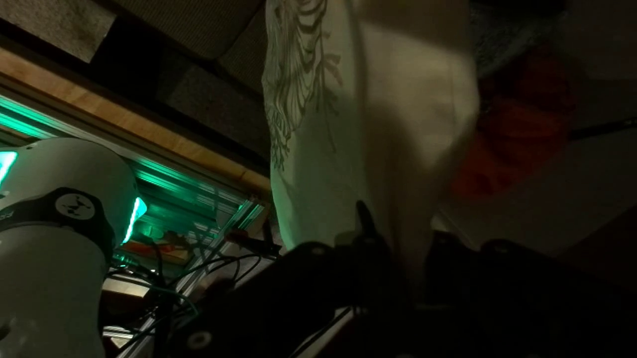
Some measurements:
> Does the surface at (156,119) appear deeper in the image than the surface at (15,95)?
yes
> Does the surface at (21,167) appear deeper in the image than the surface at (576,69)?
no
> Does the surface at (178,67) appear deeper in the image than the surface at (180,251)?
yes
> how far is the surface at (576,69) from the surface at (21,167) in real life
roughly 118.0 cm
> Please compute the straight-line distance between the surface at (180,251) and the surface at (178,67).
roughly 75.5 cm
